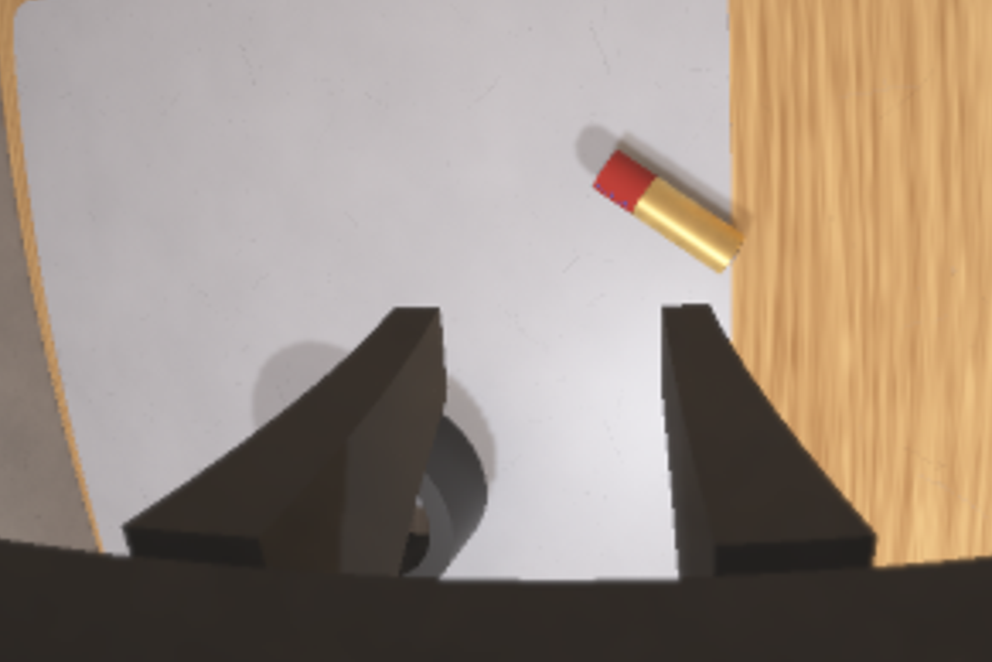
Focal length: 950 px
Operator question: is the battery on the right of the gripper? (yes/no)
yes
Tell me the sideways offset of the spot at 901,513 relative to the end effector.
right: 15.1 cm
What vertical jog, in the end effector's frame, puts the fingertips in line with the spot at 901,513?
down: 20.7 cm
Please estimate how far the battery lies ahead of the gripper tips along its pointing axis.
28.0 cm
